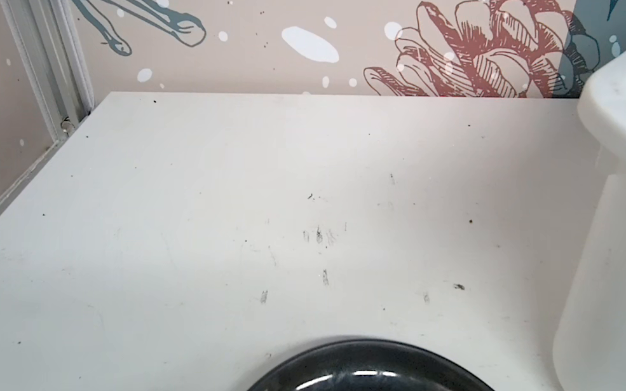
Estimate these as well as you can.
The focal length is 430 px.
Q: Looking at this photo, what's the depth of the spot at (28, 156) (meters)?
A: 0.448 m from the camera.
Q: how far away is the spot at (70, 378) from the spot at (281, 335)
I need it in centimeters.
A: Approximately 10.8 cm.
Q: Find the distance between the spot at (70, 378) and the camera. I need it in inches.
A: Around 8.9 in.
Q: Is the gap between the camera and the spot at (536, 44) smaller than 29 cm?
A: no
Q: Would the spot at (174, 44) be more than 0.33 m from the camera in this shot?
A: yes
